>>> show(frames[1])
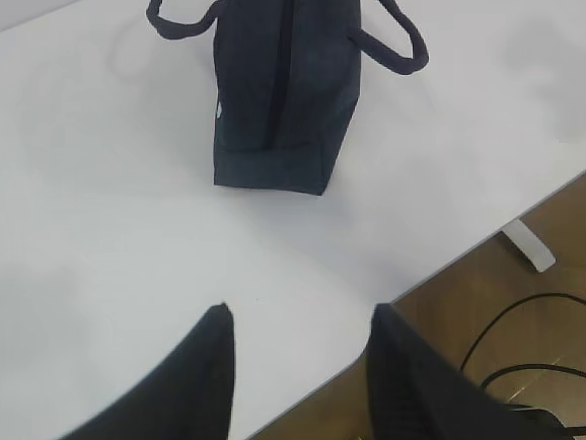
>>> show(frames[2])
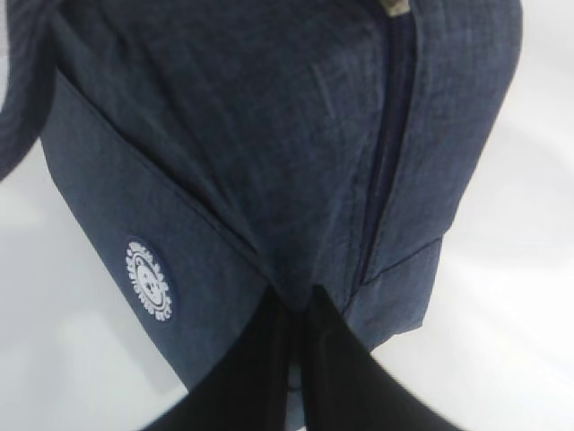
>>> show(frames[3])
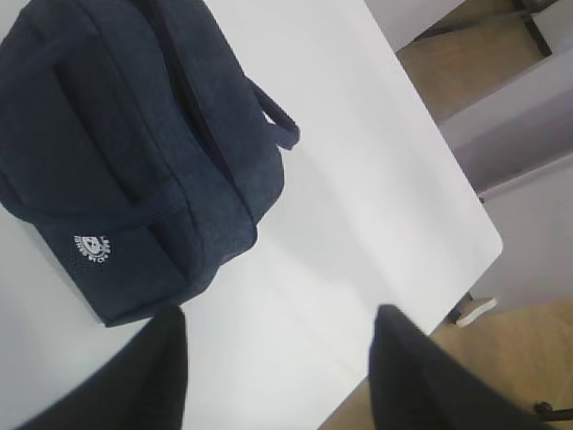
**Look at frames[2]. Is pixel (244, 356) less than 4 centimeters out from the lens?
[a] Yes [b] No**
b

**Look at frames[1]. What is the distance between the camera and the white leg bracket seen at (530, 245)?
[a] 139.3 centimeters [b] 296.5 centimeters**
a

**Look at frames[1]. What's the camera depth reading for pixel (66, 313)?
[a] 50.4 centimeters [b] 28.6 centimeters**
a

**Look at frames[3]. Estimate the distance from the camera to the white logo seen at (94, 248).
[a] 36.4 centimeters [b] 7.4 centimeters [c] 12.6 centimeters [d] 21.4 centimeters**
a

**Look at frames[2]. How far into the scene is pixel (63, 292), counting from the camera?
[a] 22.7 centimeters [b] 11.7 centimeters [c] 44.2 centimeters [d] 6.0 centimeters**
a

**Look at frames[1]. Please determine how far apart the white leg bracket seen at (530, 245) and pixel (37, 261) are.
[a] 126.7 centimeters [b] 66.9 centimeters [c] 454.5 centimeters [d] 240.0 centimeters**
a

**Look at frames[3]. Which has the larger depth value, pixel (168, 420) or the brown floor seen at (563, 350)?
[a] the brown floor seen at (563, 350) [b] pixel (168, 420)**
a

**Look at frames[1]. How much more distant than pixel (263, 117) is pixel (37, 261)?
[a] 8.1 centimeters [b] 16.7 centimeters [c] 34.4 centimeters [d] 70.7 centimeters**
a

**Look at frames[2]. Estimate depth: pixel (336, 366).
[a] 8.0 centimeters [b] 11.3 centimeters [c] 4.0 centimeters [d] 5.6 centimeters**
a

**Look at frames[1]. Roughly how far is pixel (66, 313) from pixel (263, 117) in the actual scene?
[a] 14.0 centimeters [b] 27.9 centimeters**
b

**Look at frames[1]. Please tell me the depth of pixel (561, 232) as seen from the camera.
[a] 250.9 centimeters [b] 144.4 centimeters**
b

